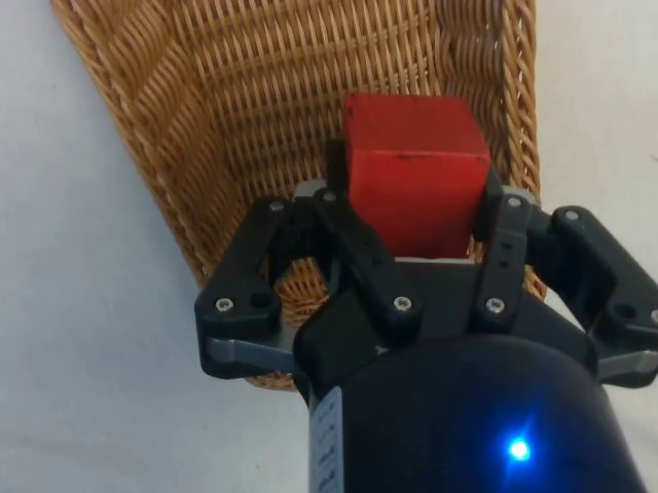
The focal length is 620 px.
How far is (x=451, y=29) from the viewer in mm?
310

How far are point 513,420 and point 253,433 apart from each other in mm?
455

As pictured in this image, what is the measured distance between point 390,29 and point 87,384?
0.35 metres

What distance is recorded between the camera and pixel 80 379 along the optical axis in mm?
480

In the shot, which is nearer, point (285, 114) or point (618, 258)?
point (618, 258)

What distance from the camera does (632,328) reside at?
14.4cm

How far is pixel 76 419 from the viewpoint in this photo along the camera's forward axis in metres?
0.51

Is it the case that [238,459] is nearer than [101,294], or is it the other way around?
[101,294]

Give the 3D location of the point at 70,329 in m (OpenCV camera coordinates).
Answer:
(-0.185, 0.051, 0.447)

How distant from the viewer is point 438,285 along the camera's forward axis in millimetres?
152

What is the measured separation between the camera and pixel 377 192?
0.625 feet

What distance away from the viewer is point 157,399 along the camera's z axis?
0.50 meters

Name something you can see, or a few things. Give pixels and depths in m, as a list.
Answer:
- cube [413, 169]: 0.186 m

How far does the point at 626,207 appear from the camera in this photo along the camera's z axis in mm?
406

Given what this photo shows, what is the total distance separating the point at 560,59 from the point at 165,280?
280mm

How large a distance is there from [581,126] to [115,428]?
418 millimetres

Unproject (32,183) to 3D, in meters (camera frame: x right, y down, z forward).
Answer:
(-0.177, -0.044, 0.373)
